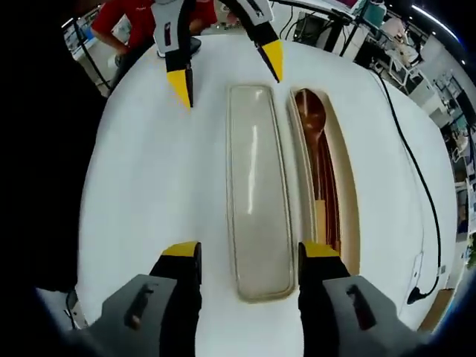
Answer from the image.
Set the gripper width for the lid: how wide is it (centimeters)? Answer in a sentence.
The span of the lid from edge to edge is 5.3cm.
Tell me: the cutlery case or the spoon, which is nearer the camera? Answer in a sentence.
Depth-wise, of the cutlery case and the spoon, the nearer is the cutlery case.
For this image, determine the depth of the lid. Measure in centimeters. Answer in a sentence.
The lid appears at a camera distance of 14.0cm.
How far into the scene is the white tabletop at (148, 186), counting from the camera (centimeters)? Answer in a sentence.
From the lens, the white tabletop is about 13.8cm away.
